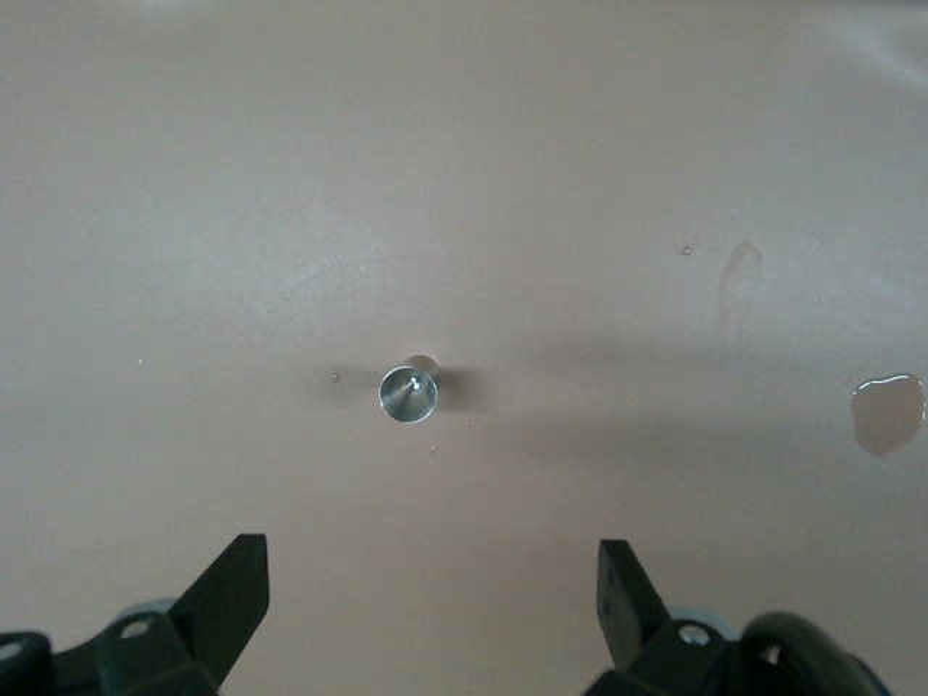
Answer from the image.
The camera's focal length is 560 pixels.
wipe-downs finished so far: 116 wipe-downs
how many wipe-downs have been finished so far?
116 wipe-downs
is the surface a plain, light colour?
yes, it's plain and pale
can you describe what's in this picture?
a small shiny metal cup-like object sits on a plain pale surface with some drops of liquid around, and two dark gripper fingers show at the bottom edge.
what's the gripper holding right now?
nothing, it's empty
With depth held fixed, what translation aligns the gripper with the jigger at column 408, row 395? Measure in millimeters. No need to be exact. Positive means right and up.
[-41, 0]
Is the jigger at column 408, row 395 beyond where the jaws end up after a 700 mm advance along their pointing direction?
No
